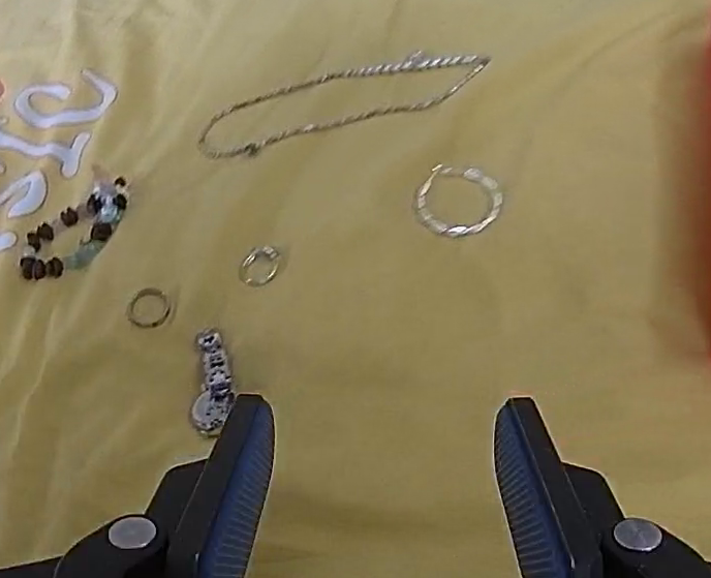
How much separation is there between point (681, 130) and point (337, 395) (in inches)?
8.27

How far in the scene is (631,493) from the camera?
198 mm

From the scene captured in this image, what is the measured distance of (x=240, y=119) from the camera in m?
0.367

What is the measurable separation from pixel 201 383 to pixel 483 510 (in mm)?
130

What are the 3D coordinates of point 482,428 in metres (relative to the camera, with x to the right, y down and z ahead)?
(0.046, 0.052, 0.229)

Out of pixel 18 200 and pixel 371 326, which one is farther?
pixel 18 200

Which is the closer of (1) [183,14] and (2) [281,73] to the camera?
(2) [281,73]

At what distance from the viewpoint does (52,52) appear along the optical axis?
1.594ft

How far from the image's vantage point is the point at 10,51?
522 millimetres

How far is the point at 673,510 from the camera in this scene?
18.9 cm

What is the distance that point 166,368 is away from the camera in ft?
0.907

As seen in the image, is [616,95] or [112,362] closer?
[112,362]

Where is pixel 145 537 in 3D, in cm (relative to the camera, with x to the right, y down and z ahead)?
(-2.8, 3.3, 7.6)

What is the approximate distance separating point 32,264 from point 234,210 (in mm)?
124

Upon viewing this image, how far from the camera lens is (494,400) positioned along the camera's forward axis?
234 millimetres

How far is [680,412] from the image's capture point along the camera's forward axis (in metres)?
0.209

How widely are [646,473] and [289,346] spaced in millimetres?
152
